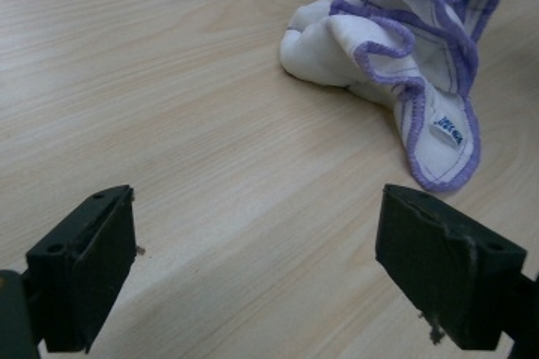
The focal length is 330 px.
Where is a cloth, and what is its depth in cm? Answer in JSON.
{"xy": [394, 66], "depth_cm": 16.9}
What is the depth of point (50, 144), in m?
0.156
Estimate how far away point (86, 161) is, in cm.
15.5
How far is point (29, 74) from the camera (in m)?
0.180
